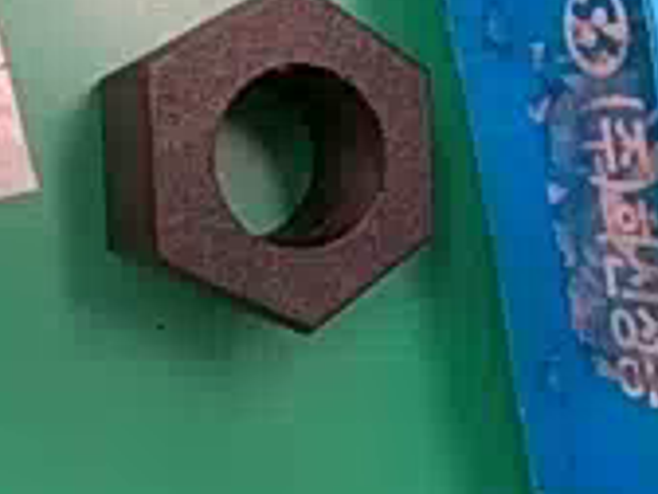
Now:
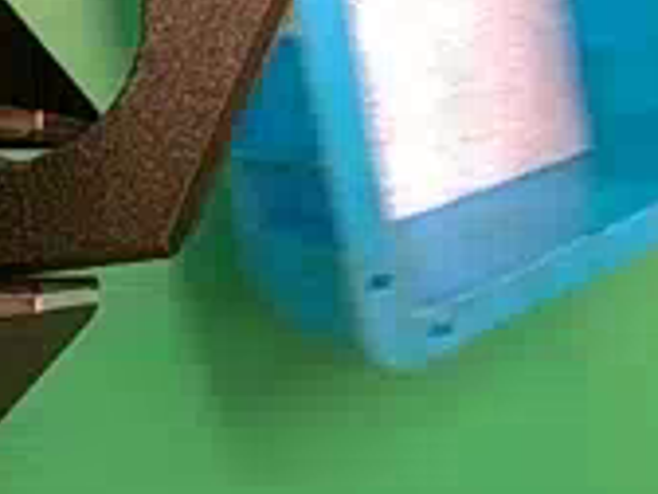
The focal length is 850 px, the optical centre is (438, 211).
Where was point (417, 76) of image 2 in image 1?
out of view
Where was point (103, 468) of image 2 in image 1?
out of view
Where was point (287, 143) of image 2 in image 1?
out of view
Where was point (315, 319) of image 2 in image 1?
out of view
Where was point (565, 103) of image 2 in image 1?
out of view
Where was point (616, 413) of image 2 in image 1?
out of view
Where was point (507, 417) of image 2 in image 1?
out of view
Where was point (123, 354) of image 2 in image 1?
out of view
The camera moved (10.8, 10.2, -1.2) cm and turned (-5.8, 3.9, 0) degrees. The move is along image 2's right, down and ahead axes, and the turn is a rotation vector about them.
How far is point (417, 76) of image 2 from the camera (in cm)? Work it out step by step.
Match in image 1: out of view, so can't triangulate
Depth ≈ 40.9 cm
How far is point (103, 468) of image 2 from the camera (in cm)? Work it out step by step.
Match in image 1: out of view, so can't triangulate
Depth ≈ 34.7 cm
